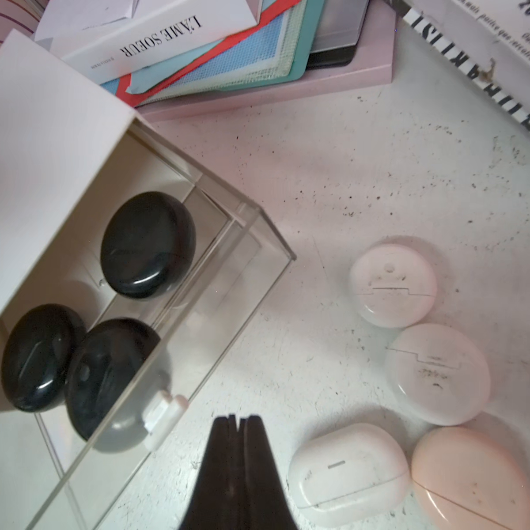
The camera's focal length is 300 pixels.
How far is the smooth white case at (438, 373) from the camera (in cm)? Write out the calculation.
Physical size ≈ 4.9 cm
Endpoints: (404, 408), (471, 341)
Apparent size = √((471 − 404)² + (408 − 341)²) = 95 px
Distance from the camera = focal length × physical size / apparent size = 300 × 4.9 / 95 = 15.5 cm
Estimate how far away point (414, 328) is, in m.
0.172
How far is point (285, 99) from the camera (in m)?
0.270
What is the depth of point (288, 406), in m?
0.204
